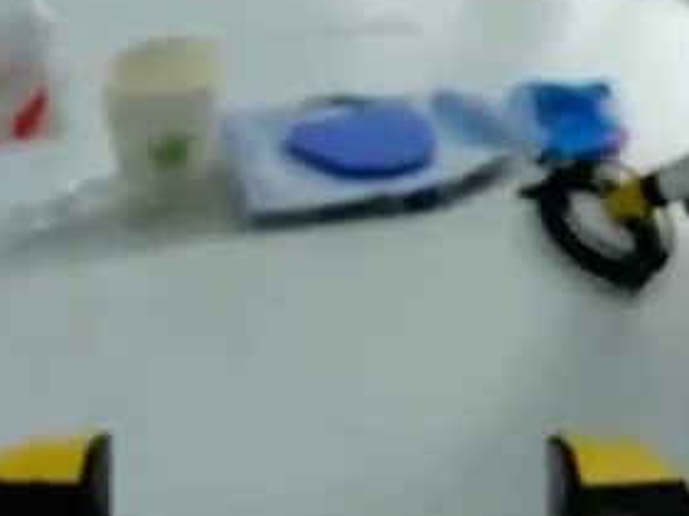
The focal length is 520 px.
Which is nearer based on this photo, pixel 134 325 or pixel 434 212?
pixel 134 325

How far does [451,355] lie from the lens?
24.7 centimetres

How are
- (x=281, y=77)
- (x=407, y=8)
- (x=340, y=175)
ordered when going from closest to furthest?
(x=340, y=175) < (x=281, y=77) < (x=407, y=8)

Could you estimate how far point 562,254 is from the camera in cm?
31.2

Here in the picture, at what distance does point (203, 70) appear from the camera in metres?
0.26

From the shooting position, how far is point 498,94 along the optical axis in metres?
0.47

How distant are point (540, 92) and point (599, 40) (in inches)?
17.92

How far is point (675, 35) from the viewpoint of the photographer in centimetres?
93.3

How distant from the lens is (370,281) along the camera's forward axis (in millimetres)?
273

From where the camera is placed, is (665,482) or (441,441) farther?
(441,441)

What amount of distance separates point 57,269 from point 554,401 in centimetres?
25.9

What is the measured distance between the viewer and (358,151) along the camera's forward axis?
13.25 inches

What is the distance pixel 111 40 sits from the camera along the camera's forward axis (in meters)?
0.44

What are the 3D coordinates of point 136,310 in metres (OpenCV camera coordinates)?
(-0.099, 0.026, 0.235)

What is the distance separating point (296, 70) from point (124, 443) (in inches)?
13.89

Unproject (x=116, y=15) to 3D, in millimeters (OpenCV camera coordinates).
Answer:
(-251, -266, 495)

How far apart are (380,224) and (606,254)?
5.72 inches

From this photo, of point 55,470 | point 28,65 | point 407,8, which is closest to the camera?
point 55,470

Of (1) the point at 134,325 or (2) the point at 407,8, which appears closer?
(1) the point at 134,325

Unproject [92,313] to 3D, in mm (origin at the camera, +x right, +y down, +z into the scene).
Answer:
(-120, 28, 229)

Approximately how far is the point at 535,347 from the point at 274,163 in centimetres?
18.9

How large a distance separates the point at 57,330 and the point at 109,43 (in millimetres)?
342

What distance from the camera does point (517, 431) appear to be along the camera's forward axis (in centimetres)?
22.1
